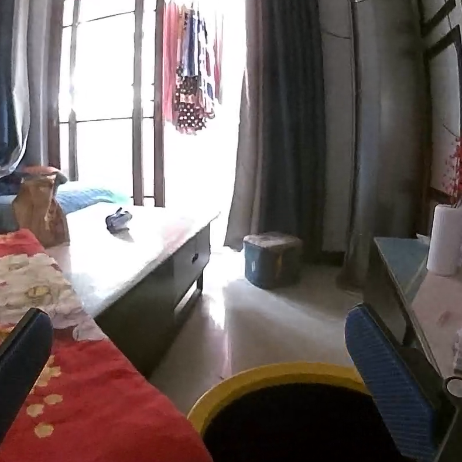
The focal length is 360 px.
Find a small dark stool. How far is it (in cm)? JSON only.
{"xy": [271, 258], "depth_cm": 184.7}
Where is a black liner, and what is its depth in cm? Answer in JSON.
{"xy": [303, 457], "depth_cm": 38.5}
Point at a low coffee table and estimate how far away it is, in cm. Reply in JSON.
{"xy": [148, 246], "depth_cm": 123.4}
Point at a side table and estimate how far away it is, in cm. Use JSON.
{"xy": [458, 311], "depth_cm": 63.4}
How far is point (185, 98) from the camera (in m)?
3.032
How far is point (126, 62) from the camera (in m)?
2.603
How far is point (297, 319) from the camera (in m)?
1.530
